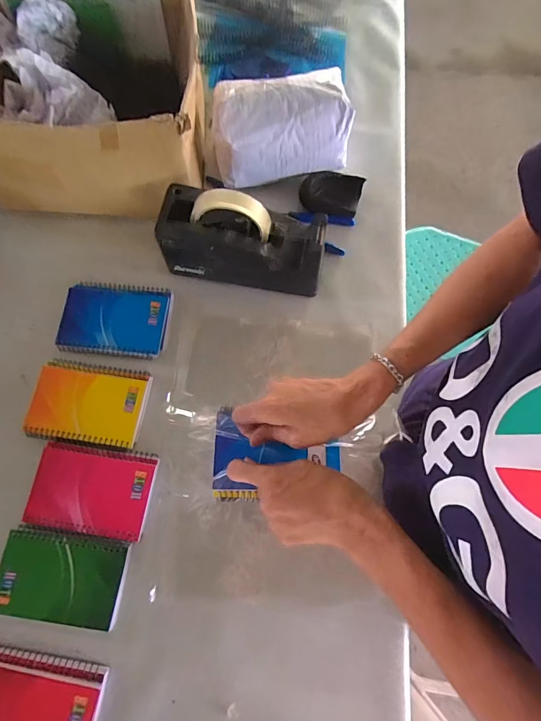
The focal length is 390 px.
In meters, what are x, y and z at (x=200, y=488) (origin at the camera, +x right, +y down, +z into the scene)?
(-0.080, 0.146, 0.447)

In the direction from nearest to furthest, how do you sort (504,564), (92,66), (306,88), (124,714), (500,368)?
(504,564), (500,368), (124,714), (306,88), (92,66)

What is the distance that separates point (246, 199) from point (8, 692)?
541mm

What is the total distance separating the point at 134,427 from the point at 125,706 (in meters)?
0.268

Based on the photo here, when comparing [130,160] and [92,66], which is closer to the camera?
[130,160]

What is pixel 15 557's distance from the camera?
1.354ft

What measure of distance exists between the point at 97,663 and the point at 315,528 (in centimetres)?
26.5

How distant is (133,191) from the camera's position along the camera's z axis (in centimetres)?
48.3

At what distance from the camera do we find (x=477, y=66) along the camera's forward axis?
164.8 centimetres

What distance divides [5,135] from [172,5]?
0.896ft

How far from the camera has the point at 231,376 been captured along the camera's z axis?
496 millimetres

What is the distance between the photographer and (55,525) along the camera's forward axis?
1.381 feet

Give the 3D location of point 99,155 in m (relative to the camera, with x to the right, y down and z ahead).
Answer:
(-0.184, -0.220, 0.422)

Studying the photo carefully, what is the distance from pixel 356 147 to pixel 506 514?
561 millimetres

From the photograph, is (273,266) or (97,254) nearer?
(273,266)

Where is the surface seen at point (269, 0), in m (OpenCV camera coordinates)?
(-0.002, -0.605, 0.658)

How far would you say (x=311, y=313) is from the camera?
51.6 centimetres

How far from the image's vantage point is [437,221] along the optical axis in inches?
62.37

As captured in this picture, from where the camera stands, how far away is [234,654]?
1.299 feet

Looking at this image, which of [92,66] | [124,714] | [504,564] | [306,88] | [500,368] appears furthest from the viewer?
[92,66]

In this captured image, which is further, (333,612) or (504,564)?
(333,612)

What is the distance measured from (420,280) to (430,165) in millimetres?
993

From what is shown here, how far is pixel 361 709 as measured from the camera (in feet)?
1.254
